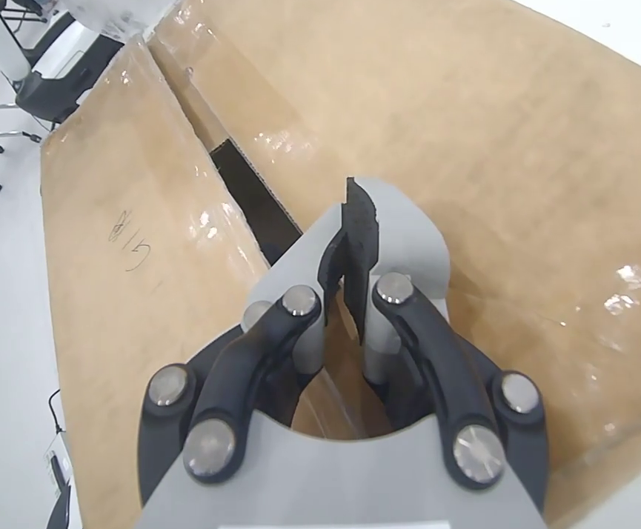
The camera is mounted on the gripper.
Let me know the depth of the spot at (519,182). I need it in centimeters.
approximately 11.8 cm
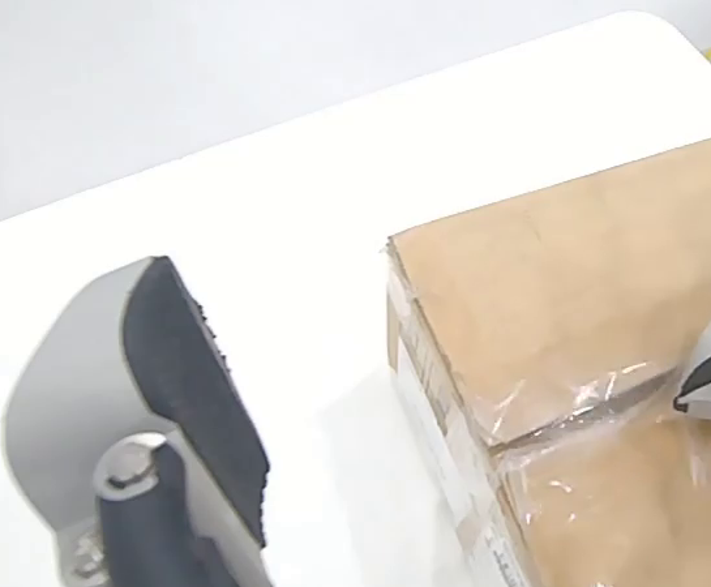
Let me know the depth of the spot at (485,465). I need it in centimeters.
approximately 25.9 cm
